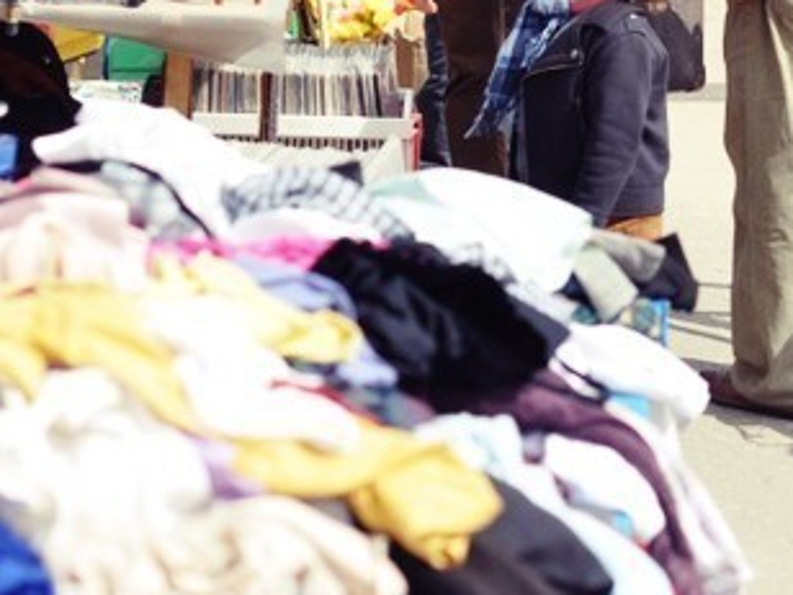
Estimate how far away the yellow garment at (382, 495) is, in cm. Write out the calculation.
Edges: (233, 442), (469, 548)
Real size ≈ 30.5 cm
Size in pixels = √((469 - 233)² + (548 - 442)²) = 259 px
Focal length ≈ 4310 px
Distance = focal length × real size / size in pixels = 4310 × 30.5 / 259 = 507.5 cm
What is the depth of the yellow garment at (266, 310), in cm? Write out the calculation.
Edges: (149, 277), (361, 338)
Real size ≈ 28.6 cm
Size in pixels = √((361 - 149)² + (338 - 277)²) = 221 px
Distance = focal length × real size / size in pixels = 4310 × 28.6 / 221 = 557.8 cm
